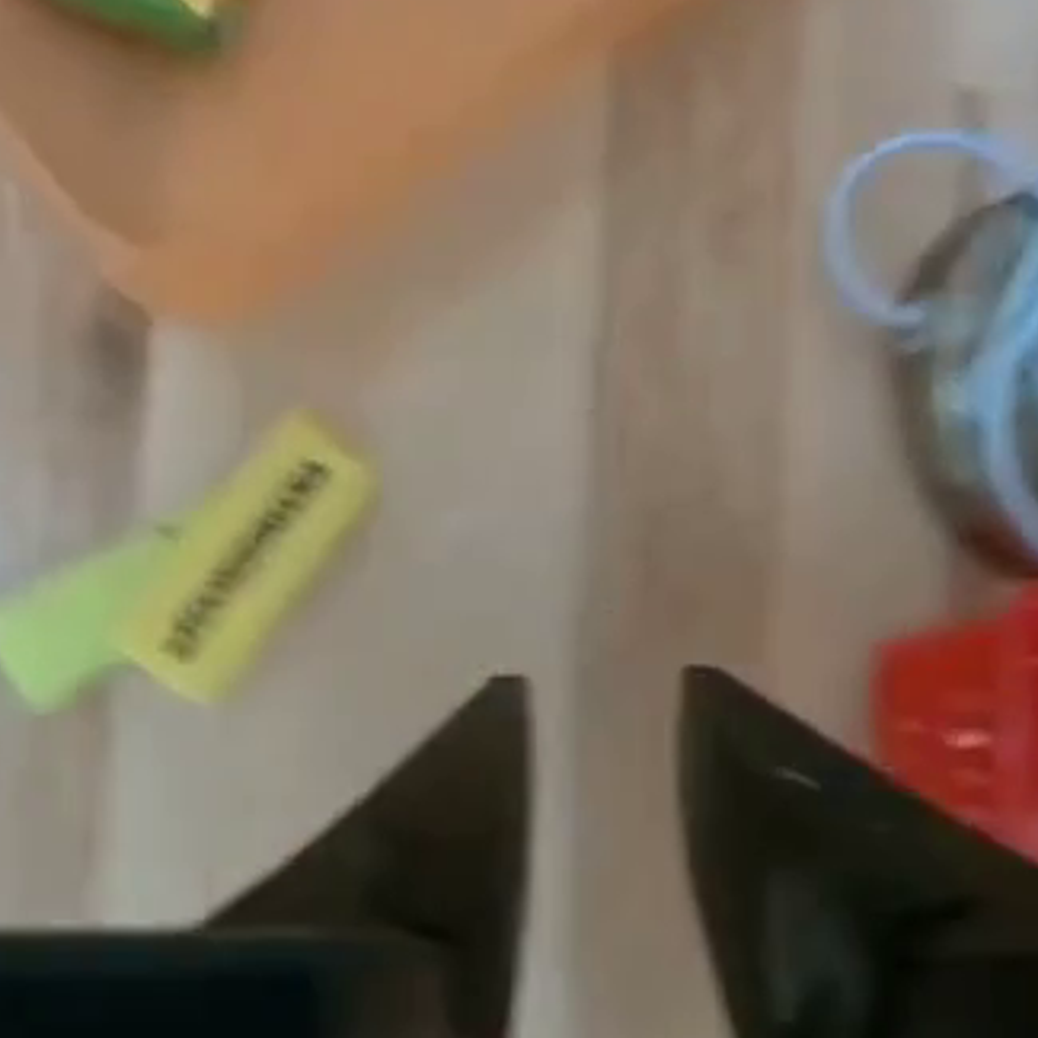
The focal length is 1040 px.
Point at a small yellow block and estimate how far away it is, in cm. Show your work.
Position in the image: (260, 544)
Edge pixels: (157, 678), (336, 442)
Apparent size = sqrt((336 - 157)^2 + (678 - 442)^2) = 296 px
Physical size: about 5.4 cm
Distance = focal length * physical size / apparent size = 1040 * 5.4 / 296 = 19.0 cm
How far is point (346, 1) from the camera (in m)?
0.21
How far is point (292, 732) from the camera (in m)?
0.19
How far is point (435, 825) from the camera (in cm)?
7.0
